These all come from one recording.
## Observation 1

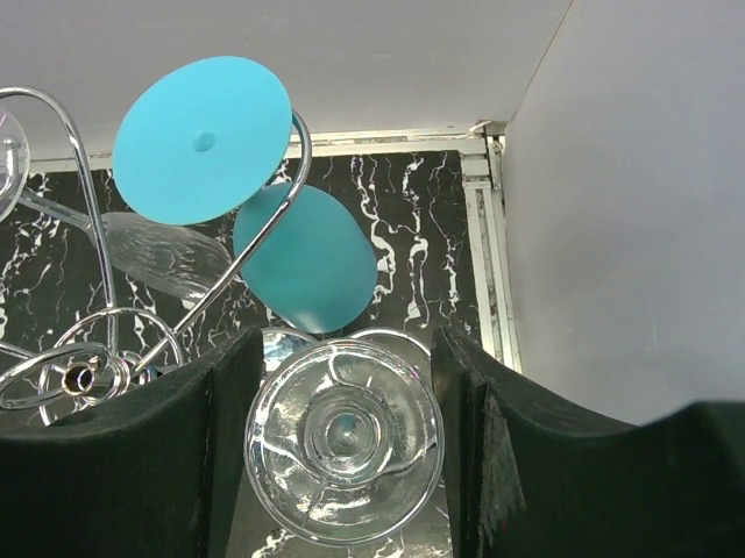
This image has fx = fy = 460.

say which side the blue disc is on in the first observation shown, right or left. Left
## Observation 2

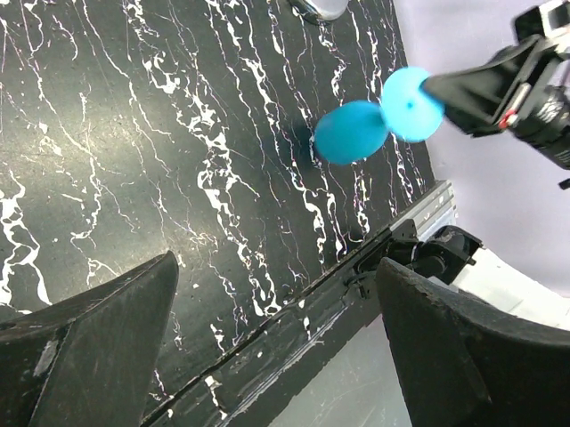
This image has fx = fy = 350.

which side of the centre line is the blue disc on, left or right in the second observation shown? Right
